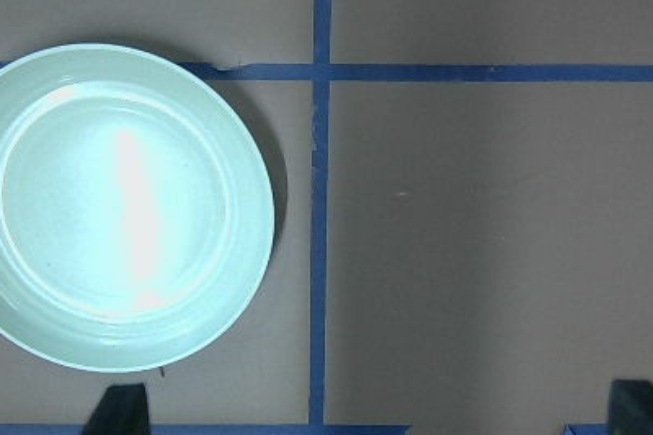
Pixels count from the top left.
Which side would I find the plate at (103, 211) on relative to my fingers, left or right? left
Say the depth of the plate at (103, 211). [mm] 465
